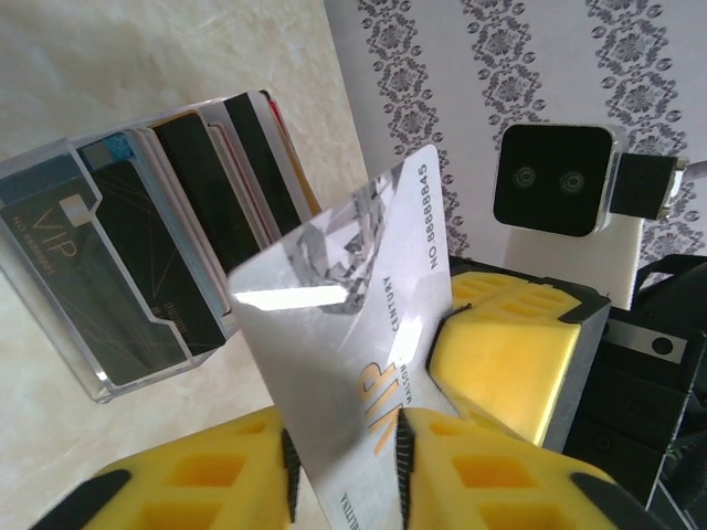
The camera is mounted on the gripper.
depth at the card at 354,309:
7.8 centimeters
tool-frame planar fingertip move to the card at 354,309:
Right by 0.1 centimeters; up by 3.1 centimeters
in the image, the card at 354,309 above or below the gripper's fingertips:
Above
